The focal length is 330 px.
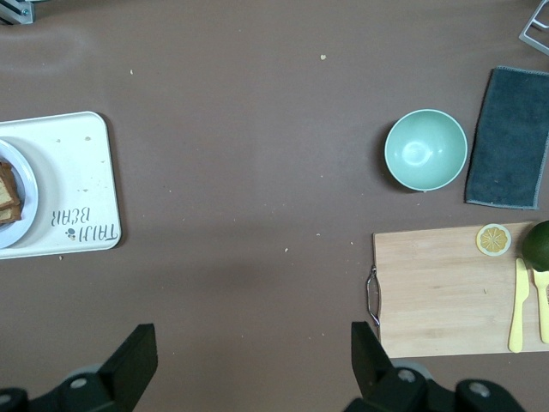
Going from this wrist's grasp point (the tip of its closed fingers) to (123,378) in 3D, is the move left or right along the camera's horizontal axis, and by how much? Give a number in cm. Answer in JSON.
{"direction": "left", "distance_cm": 4.4}

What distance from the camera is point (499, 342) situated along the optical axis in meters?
0.602

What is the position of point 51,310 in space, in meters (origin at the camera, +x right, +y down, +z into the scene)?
(-0.461, 0.211, 0.672)

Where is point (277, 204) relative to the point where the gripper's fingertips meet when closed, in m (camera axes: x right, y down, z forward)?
(0.013, -0.065, 0.459)

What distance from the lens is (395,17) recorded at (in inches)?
22.92

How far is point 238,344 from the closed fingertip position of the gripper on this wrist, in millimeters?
534

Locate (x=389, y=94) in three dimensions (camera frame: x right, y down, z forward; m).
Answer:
(0.204, -0.202, 0.594)

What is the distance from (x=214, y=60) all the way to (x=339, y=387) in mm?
668

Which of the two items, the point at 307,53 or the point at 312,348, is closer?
the point at 307,53

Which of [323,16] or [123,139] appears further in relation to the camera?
[123,139]

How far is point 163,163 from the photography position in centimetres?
63.3

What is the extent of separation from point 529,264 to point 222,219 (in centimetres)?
55.9

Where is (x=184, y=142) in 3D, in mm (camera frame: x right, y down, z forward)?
(-173, -123, 626)

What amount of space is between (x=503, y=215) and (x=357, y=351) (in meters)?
0.594

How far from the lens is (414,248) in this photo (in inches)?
23.56

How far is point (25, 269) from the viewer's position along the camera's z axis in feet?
2.197

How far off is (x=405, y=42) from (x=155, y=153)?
49.9 centimetres

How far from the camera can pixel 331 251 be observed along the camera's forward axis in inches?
24.52

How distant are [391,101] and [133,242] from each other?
21.84 inches

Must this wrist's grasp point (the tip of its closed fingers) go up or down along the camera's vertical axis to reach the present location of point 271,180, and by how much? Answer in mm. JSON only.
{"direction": "up", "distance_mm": 109}

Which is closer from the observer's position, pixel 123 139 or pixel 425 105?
pixel 425 105

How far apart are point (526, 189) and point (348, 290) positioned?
364mm

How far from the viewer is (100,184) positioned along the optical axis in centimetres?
64.1

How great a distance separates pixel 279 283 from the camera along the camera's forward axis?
635mm

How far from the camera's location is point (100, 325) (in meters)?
0.667
